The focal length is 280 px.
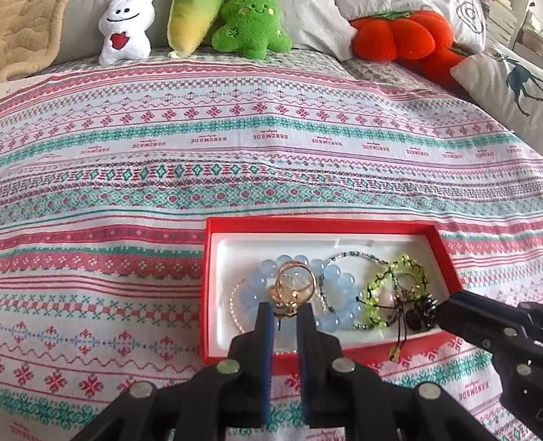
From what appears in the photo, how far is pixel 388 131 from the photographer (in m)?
0.37

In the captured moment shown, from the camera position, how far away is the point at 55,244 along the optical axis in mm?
195

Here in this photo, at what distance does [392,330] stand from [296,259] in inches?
3.19

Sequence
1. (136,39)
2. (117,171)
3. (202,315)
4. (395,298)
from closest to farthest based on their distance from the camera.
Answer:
(202,315)
(395,298)
(117,171)
(136,39)

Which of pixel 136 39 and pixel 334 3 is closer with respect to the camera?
pixel 136 39

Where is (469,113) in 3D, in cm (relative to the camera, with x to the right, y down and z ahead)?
(34.5, -19.9, 38.2)

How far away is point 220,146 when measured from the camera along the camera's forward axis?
0.31 metres

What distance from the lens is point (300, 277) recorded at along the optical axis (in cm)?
17.2

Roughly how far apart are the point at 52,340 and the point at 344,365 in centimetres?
19.5

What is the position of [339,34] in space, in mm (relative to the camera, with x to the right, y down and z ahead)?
(174, -504, 620)

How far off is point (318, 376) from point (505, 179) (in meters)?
0.48

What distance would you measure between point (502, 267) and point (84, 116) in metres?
0.57

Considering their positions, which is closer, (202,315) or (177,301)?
(202,315)

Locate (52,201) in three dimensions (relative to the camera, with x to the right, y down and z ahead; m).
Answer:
(-0.216, -0.024, 0.216)

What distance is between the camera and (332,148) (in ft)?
1.10

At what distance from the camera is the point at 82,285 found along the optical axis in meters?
0.17

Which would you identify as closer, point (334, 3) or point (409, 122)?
point (409, 122)

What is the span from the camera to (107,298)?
0.18m

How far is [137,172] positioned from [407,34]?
0.73 meters

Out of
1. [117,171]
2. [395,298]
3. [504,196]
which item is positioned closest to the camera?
[395,298]

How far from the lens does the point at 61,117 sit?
300 mm

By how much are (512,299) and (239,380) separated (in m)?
0.33

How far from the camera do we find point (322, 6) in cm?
55.2
